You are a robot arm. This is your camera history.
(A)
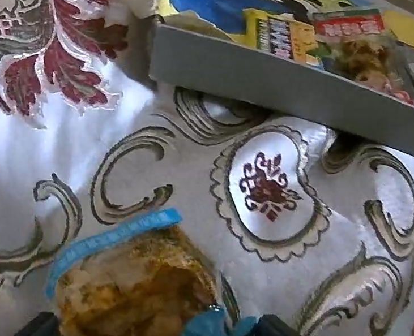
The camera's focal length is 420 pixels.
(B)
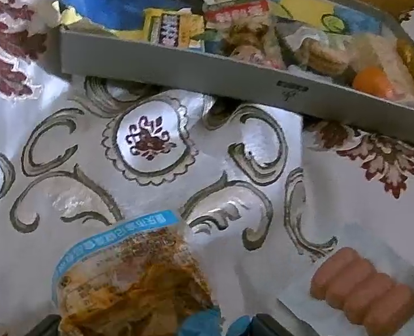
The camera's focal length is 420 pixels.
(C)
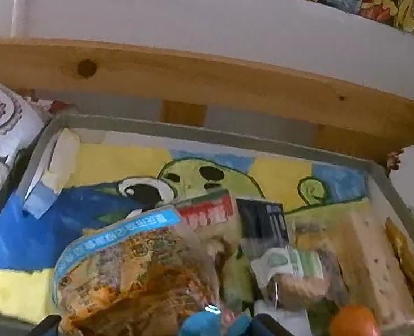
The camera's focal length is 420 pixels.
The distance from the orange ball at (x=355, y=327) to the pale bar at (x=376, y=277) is 74 millimetres.
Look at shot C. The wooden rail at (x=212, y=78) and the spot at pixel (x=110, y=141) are 128 millimetres apart.
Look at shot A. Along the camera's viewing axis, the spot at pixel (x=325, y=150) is 248 millimetres out.
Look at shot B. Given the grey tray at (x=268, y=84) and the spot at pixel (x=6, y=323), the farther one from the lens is the grey tray at (x=268, y=84).
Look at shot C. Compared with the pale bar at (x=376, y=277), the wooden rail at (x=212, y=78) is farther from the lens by 141 millimetres.
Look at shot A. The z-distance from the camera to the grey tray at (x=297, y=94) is 232 millimetres.
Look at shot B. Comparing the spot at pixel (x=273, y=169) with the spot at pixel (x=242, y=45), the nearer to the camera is the spot at pixel (x=273, y=169).
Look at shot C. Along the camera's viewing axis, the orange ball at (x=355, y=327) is 249 millimetres out.
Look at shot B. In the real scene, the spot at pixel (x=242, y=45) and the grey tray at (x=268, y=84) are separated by 61 millimetres, point to point.
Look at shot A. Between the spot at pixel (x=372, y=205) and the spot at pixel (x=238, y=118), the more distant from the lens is the spot at pixel (x=238, y=118).
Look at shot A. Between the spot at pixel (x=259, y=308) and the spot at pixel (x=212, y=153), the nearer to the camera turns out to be the spot at pixel (x=259, y=308).
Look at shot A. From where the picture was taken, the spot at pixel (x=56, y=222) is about 180 millimetres away.
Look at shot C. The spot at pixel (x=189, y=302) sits 143 millimetres from the camera.
